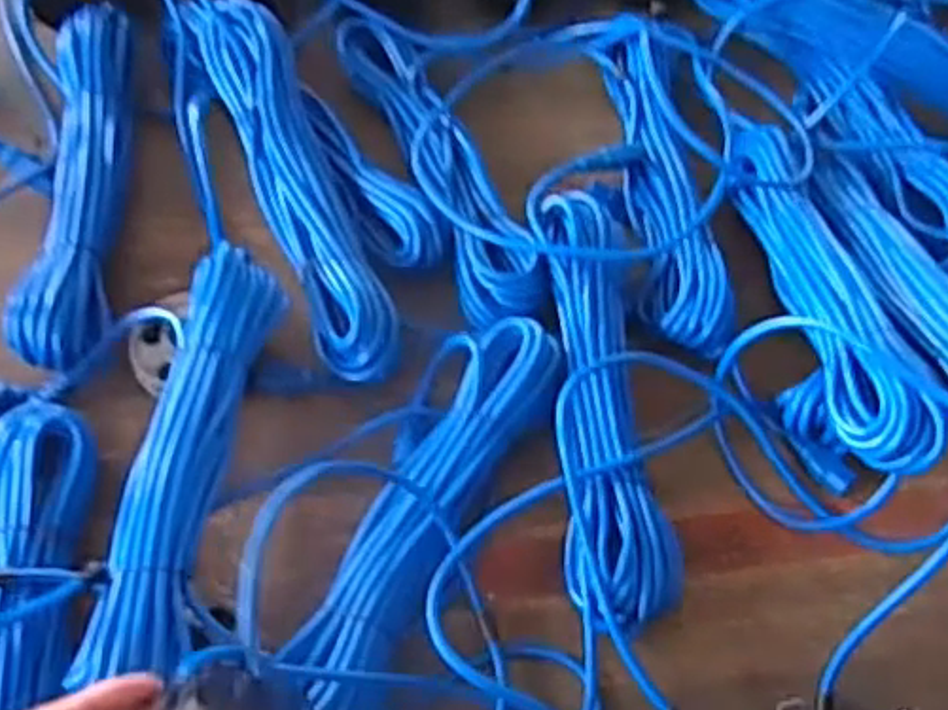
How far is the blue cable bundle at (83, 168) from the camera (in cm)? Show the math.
Opposite edges: (113, 7), (46, 372)
True span ≈ 29.6 cm
Span in pixels = √((113 − 46)² + (372 − 7)²) = 371 px
Focal length ≈ 1090 px
Distance = focal length × true span / span in pixels = 1090 × 29.6 / 371 = 87.0 cm
